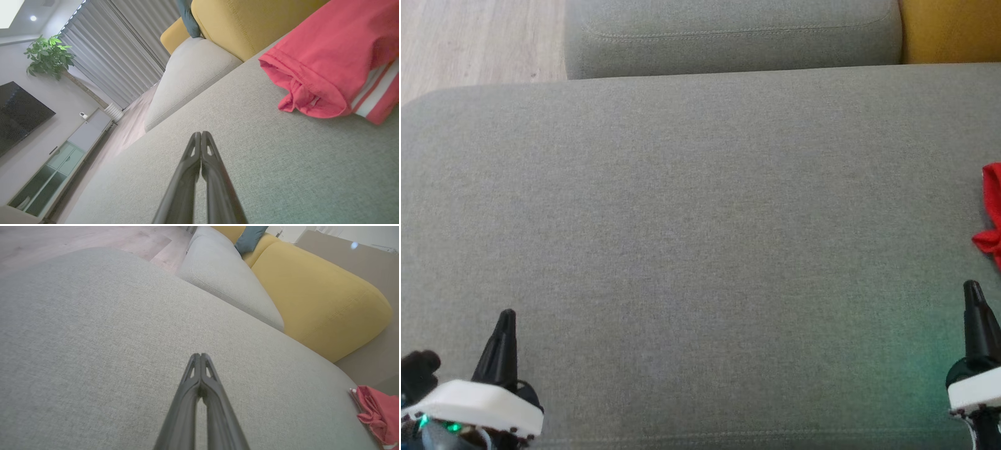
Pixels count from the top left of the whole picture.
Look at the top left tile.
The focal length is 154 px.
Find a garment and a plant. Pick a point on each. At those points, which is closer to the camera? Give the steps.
Garment: pixel (336, 58), depth ≈ 14.8 cm
Plant: pixel (49, 56), depth ≈ 257.9 cm
Depths: 14.8 < 257.9
Answer: garment
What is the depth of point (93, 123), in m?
2.665
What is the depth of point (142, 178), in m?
0.320
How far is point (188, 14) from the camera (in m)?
1.568
